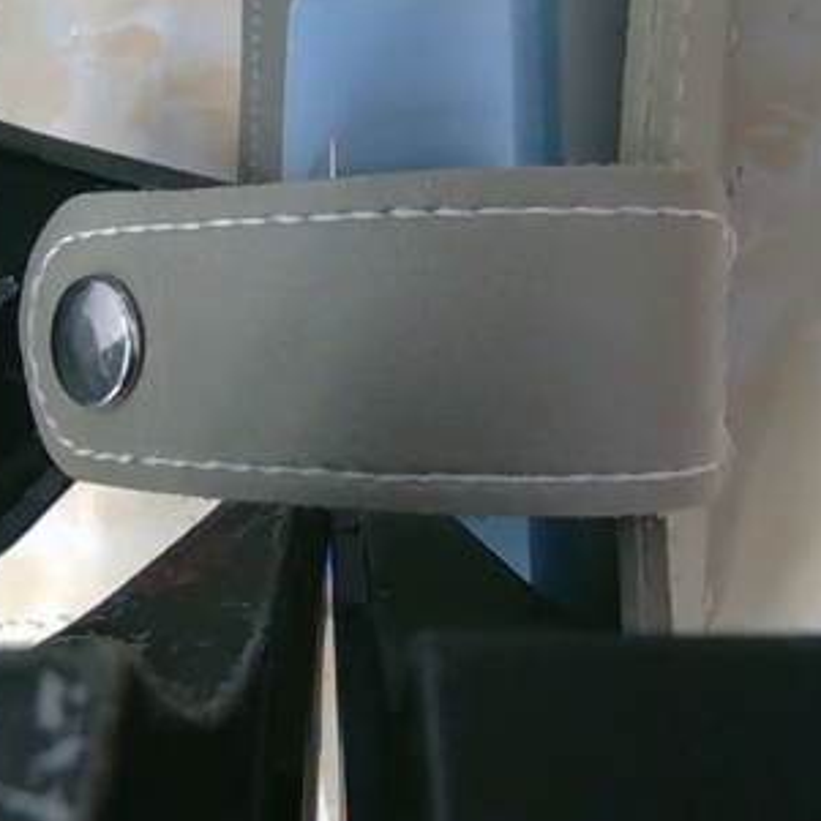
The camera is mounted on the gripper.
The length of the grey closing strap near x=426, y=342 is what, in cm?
Best guess, 5.4 cm.
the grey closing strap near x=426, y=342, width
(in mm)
Looks like 24 mm.
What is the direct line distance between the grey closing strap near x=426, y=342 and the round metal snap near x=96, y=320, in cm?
My estimate is 2.6 cm.
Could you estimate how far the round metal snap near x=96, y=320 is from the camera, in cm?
Close to 9.1 cm.
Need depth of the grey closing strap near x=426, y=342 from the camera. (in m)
Roughly 0.083 m.
